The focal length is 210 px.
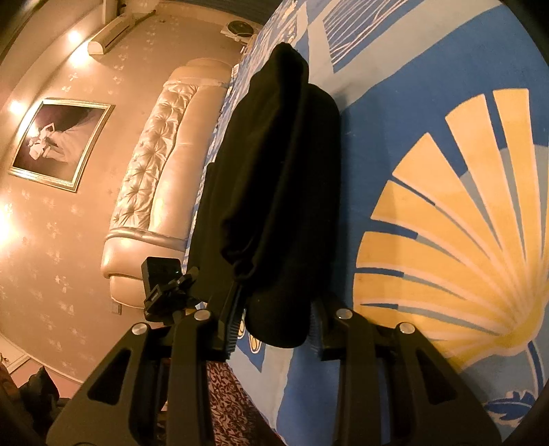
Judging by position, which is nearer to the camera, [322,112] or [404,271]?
[404,271]

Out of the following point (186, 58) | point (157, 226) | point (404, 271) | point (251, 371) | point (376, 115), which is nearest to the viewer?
point (404, 271)

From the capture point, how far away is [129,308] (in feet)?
3.85

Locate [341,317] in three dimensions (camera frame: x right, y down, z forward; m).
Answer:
(0.026, 0.038, 0.074)

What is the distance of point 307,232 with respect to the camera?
0.10 metres

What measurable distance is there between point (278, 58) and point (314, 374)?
0.621 feet

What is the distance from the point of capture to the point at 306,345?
0.11 metres

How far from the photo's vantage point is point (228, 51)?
69.19 inches

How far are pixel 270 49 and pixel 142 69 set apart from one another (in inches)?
77.35

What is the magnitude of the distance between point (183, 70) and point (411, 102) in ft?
6.43

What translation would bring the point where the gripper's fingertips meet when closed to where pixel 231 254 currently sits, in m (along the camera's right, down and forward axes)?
(-0.022, -0.021, -0.029)

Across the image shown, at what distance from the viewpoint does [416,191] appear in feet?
0.24

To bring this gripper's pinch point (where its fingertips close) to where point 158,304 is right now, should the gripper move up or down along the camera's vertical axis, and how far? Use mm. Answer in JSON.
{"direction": "down", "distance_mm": 97}

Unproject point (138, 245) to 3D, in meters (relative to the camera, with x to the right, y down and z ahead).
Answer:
(-0.770, 0.136, 1.014)

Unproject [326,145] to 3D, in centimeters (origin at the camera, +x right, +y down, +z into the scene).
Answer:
(2.8, -4.2, 10.8)

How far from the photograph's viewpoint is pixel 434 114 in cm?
6.3

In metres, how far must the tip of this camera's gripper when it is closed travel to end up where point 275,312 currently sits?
0.04

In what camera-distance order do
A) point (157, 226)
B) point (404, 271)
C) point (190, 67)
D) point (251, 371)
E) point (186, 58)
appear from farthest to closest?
1. point (186, 58)
2. point (190, 67)
3. point (157, 226)
4. point (251, 371)
5. point (404, 271)

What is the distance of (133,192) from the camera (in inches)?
43.81

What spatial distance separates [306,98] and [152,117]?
65.18 inches

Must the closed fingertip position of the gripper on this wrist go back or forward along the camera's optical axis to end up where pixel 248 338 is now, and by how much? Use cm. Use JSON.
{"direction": "forward", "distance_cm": 5.8}

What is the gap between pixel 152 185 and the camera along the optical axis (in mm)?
1144

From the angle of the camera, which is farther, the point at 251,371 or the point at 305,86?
the point at 251,371

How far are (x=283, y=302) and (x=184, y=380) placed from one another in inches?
2.27

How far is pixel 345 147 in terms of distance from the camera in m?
0.12

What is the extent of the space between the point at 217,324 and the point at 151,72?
7.835 ft

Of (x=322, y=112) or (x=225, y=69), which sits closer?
(x=322, y=112)
